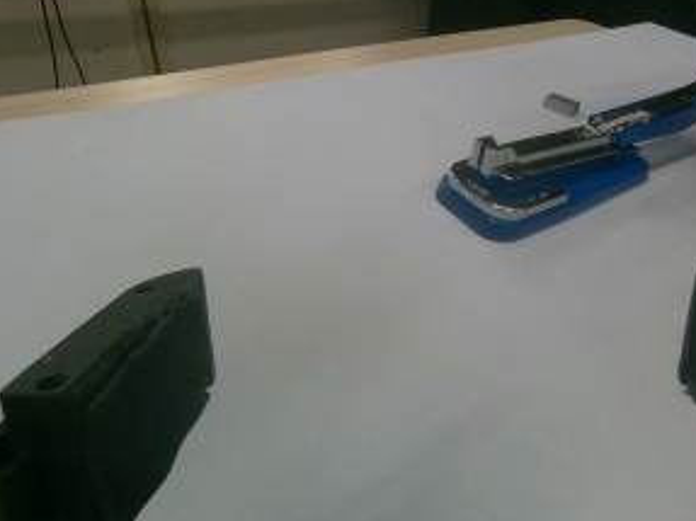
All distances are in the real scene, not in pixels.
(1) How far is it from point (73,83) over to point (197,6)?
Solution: 366mm.
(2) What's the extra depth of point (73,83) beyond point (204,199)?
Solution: 1020mm.
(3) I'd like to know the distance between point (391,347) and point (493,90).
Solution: 280mm.
